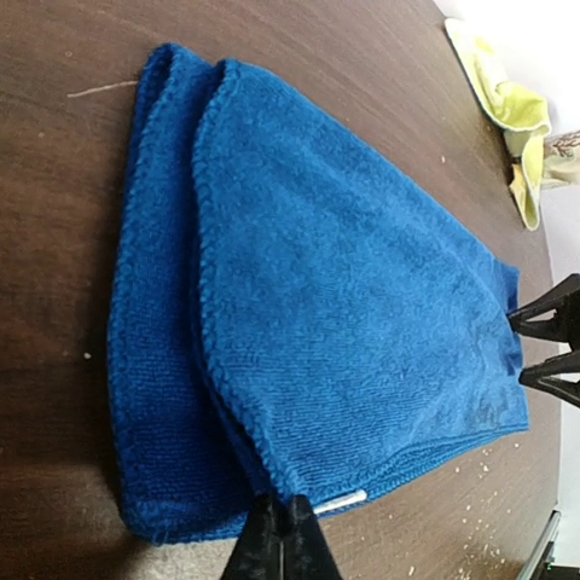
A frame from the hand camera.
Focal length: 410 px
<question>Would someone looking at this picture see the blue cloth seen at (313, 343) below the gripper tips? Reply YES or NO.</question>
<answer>NO</answer>
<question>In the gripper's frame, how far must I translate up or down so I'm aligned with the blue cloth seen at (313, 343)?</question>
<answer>up 0.8 inches</answer>
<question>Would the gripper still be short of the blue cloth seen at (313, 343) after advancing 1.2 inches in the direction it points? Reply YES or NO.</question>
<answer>YES</answer>
